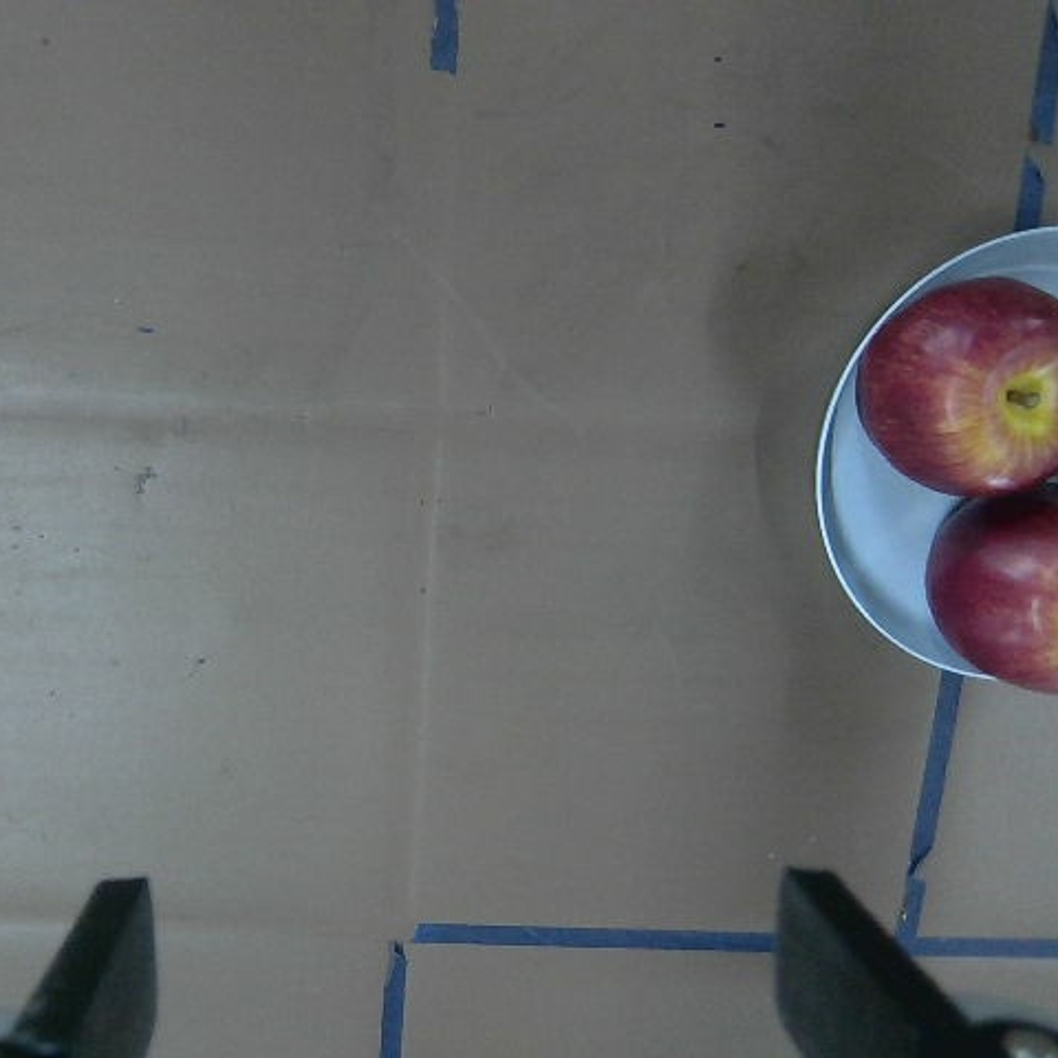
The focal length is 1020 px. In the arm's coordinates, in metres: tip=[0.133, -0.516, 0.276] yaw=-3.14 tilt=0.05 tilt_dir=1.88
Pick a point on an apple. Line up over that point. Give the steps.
Apple: pixel (968, 395)
Spot straight below the gripper: (406, 569)
Offset right in the image ≈ 0.193 m
Offset up in the image ≈ 0.071 m
Image right, in the arm's axes = (cos(yaw), sin(yaw)) = (cos(-3.14), sin(-3.14)) = (-1.000, -0.002)
Image up, in the arm's axes = (-sin(yaw), cos(yaw)) = (0.002, -1.000)
Move = offset right × image right + offset up × image up = 0.193 × (-1.000, -0.002) + 0.071 × (0.002, -1.000) = (-0.193, -0.071) m
Target = tip + move = (0.133, -0.516) + (-0.193, -0.071) = (-0.060, -0.587) m
Length of the move = √((-0.193)² + (-0.071)²) = 0.206 m
Lined up before moving (within 0.02 m)? 0.206 ≥ 0.02, so no
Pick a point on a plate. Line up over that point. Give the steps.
Plate: pixel (880, 519)
Spot straight below the gripper: (406, 569)
Offset right in the image ≈ 0.198 m
Offset up in the image ≈ 0.018 m
Image right, in the arm's axes = (cos(yaw), sin(yaw)) = (cos(-3.14), sin(-3.14)) = (-1.000, -0.002)
Image up, in the arm's axes = (-sin(yaw), cos(yaw)) = (0.002, -1.000)
Move = offset right × image right + offset up × image up = 0.198 × (-1.000, -0.002) + 0.018 × (0.002, -1.000) = (-0.198, -0.018) m
Target = tip + move = (0.133, -0.516) + (-0.198, -0.018) = (-0.065, -0.534) m
Length of the move = √((-0.198)² + (-0.018)²) = 0.199 m
Lined up before moving (within 0.02 m)? 0.199 ≥ 0.02, so no
